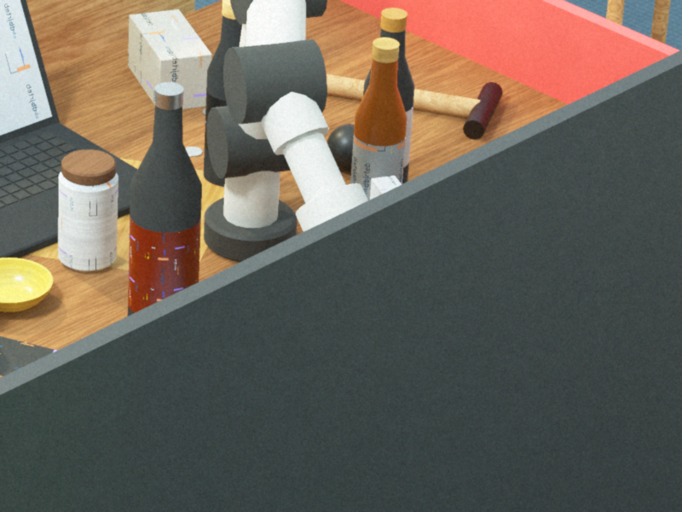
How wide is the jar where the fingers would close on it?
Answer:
0.2 ft.
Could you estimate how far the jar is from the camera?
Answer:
11.0 ft.
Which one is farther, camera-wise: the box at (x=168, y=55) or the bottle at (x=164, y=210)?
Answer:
The box.
